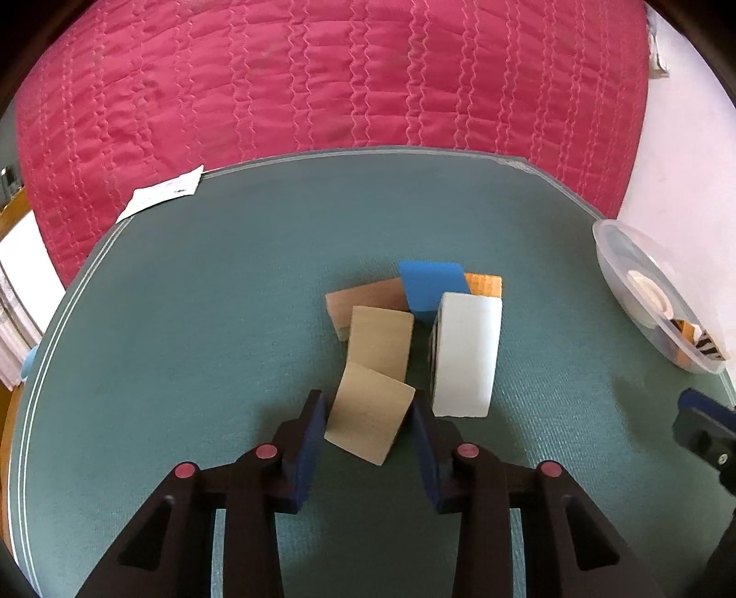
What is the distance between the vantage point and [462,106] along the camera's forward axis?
398 mm

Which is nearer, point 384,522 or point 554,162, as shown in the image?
point 384,522

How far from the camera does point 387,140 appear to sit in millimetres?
434

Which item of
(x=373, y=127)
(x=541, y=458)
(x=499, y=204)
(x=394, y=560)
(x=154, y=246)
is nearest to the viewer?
(x=394, y=560)

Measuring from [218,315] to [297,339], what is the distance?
0.200ft

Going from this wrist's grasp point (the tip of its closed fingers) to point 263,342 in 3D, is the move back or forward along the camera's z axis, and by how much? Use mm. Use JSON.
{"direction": "forward", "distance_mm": 25}

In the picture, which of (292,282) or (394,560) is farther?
(292,282)

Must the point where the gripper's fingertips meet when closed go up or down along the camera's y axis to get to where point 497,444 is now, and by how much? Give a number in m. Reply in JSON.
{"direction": "down", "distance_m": 0.023}

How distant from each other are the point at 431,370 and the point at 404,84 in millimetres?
493

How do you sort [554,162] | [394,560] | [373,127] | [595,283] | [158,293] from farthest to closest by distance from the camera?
1. [554,162]
2. [373,127]
3. [595,283]
4. [158,293]
5. [394,560]

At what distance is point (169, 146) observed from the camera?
334mm

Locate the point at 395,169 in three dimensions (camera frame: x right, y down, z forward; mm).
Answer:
(34, -206, 343)

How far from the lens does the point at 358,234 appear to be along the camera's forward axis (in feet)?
0.754

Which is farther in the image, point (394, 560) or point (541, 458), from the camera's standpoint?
point (541, 458)

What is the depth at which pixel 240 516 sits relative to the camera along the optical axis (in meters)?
0.050

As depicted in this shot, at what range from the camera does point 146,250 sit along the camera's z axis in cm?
22.3

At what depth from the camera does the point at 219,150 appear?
37.5 cm

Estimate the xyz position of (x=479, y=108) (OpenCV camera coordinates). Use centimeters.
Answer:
(21.2, -41.5, 40.2)

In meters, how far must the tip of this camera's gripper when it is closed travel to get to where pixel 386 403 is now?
0.022

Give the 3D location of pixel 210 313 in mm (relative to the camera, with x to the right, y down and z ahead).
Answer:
(-107, -7, 169)

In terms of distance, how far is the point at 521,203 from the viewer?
30.5cm

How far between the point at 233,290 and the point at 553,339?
222mm

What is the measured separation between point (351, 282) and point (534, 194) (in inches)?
13.16

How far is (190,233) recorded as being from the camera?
0.238m

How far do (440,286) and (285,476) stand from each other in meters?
0.111

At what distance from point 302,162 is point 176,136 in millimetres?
257

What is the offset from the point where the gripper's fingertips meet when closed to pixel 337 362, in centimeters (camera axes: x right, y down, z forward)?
(-1.7, -1.4, 1.7)
